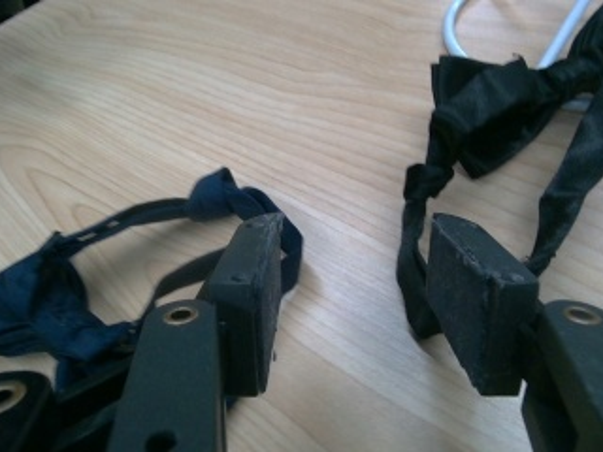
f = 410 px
For the point at (x=300, y=179) versus the point at (x=32, y=339), closer to the camera is the point at (x=32, y=339).
The point at (x=364, y=345) lies at a distance from the point at (x=210, y=149) of about 12 cm.
The estimated depth of the point at (x=210, y=149) from the camera is 20 cm.
From where the picture was taken, the point at (x=364, y=345) is about 13 cm away.
The point at (x=443, y=68) lies at roughly 15 cm from the camera.
